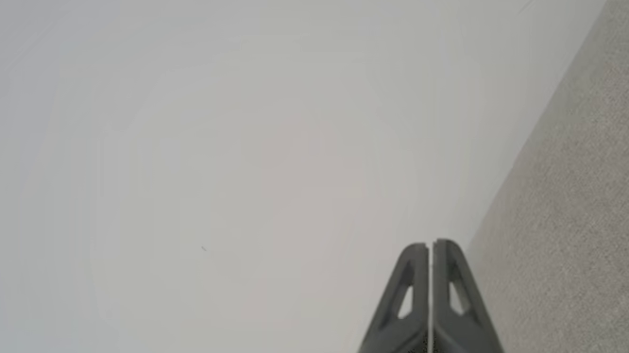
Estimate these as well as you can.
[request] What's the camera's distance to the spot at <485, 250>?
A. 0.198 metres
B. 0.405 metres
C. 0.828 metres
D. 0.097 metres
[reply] B
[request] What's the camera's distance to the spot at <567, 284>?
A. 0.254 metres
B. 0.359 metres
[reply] A
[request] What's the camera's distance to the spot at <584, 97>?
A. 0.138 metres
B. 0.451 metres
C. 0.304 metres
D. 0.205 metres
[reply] C
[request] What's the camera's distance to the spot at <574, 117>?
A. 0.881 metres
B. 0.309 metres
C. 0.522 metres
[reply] B
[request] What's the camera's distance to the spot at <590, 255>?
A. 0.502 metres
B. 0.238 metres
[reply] B
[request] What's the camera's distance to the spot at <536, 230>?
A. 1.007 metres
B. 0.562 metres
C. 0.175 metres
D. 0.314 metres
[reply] D
